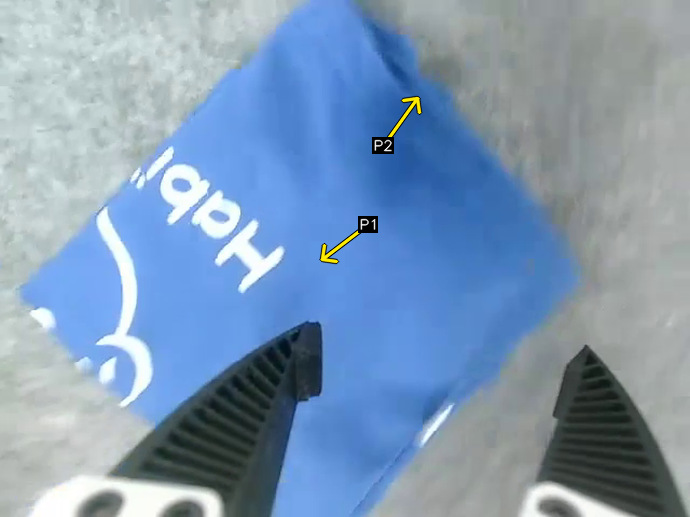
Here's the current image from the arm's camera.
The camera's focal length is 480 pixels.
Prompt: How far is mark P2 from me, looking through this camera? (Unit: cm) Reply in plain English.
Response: Mark P2 is at a depth of 18.1 centimeters.

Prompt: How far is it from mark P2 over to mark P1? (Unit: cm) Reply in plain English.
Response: As the crow flies, mark P2 to mark P1 is 7.1 centimeters.

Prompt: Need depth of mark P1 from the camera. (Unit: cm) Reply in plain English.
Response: Mark P1 sits 19.4 centimeters from the camera.

